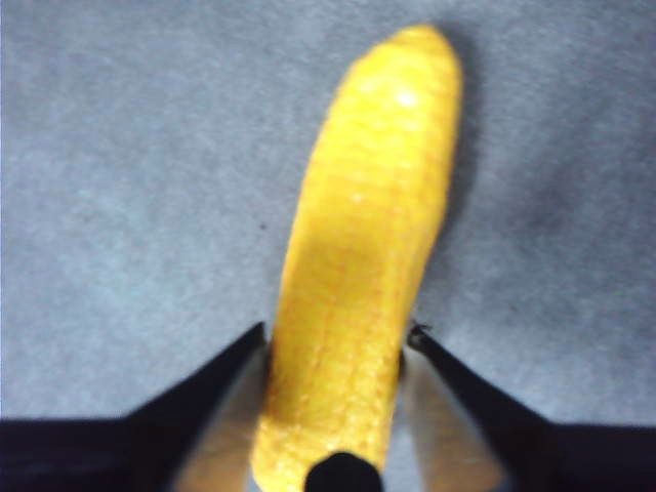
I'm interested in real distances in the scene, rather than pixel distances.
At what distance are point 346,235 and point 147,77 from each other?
8.7cm

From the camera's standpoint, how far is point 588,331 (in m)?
0.132

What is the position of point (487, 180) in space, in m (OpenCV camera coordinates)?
(0.043, -0.018, 0.131)

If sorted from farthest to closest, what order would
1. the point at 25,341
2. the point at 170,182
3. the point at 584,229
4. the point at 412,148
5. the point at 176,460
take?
the point at 25,341
the point at 170,182
the point at 584,229
the point at 412,148
the point at 176,460

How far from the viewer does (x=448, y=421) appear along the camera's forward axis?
8.8 cm

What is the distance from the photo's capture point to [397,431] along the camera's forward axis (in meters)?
0.149

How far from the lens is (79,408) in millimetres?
175

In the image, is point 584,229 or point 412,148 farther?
point 584,229

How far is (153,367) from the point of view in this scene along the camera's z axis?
0.540ft

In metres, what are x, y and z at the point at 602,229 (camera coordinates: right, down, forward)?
(0.073, -0.004, 0.127)

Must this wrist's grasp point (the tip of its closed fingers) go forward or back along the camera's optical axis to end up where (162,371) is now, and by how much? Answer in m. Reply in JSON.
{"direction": "forward", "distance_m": 0.030}

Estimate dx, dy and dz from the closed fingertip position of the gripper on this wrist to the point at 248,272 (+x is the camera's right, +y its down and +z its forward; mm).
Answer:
(-28, -17, 17)

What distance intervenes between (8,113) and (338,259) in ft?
0.431

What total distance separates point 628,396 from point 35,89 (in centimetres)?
20.8

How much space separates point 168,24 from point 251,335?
0.322ft

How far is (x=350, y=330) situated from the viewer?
111 mm

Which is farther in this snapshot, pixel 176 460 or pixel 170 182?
pixel 170 182

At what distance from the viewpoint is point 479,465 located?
7.6cm

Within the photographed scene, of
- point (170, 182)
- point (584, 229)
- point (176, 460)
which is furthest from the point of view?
point (170, 182)

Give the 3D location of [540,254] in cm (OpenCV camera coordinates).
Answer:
(5.8, 0.3, 13.1)

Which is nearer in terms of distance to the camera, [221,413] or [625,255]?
[221,413]

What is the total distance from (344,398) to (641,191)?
95mm

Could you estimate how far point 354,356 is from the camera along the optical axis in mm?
111

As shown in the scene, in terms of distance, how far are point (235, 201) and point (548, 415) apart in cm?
11.6

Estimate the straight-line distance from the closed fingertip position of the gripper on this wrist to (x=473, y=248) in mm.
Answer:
47

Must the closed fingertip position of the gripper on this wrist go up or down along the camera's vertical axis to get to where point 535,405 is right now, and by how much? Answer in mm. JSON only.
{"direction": "down", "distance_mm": 22}

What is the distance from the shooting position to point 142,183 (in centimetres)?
15.2
